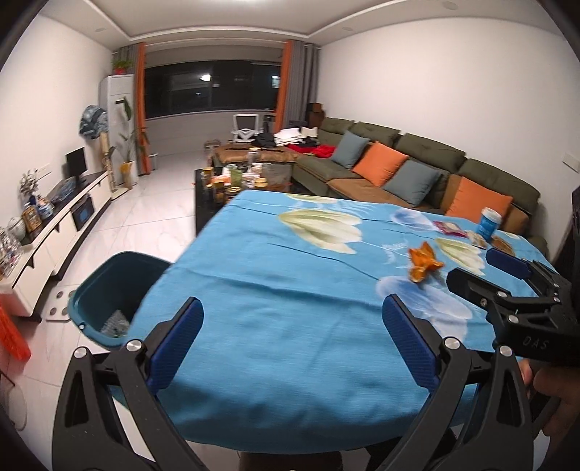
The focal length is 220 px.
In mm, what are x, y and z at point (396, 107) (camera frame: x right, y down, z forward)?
(1121, -1378, 1909)

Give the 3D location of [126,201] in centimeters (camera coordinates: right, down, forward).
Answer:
(-195.9, -39.4, 208.7)

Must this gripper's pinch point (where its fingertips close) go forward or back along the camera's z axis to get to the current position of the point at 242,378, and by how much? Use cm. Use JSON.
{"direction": "forward", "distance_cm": 2.5}

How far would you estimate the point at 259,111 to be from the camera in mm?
4091

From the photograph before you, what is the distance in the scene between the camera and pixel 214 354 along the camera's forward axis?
172 millimetres

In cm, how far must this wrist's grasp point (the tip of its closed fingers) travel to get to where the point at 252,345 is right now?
9.6

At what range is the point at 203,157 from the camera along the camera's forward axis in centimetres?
383.5

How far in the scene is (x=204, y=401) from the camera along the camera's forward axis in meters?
0.131

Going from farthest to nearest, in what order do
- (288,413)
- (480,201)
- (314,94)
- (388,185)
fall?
(314,94) > (388,185) > (480,201) > (288,413)

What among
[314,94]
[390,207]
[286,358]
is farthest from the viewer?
[314,94]

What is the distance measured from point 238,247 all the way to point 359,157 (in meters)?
2.053

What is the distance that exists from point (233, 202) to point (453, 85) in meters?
2.135

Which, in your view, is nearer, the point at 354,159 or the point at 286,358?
the point at 286,358

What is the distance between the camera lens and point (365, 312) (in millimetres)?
231

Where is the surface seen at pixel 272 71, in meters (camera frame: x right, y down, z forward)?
(-0.396, -3.425, 3.722)

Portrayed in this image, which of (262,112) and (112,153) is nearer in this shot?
(112,153)

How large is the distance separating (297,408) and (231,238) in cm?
25.9

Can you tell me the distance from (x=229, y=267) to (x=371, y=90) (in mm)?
2817

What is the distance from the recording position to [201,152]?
4.154 m

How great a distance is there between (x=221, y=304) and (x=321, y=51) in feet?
13.933

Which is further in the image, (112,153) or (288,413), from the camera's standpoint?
(112,153)

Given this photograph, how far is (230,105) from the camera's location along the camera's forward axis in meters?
3.872

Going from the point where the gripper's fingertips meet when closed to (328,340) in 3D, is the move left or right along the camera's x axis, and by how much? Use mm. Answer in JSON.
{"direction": "right", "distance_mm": 37}

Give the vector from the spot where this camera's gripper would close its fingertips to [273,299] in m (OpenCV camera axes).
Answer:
(-0.020, 0.037, 0.109)

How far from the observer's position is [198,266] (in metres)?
0.273

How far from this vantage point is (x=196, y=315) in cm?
9.8

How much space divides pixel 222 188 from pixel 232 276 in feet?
3.145
